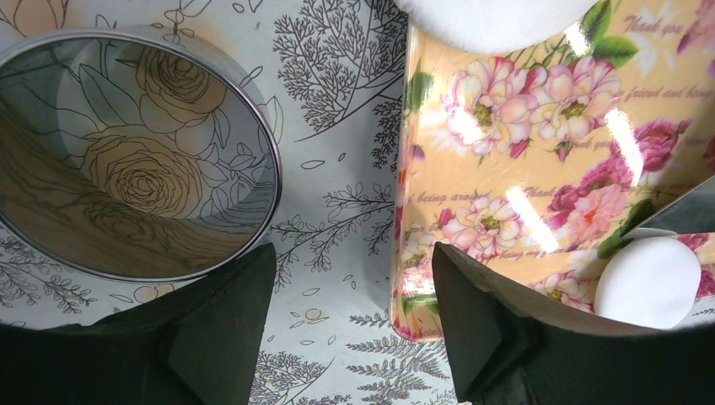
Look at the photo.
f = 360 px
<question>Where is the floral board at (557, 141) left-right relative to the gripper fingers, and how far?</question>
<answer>0.084 meters to the right</answer>
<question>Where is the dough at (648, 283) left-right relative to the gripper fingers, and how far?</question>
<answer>0.152 meters to the right</answer>
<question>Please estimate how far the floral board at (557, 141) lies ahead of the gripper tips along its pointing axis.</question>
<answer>0.034 meters</answer>
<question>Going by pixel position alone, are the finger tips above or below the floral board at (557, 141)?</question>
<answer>below</answer>
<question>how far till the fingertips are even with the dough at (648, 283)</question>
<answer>0.008 meters</answer>
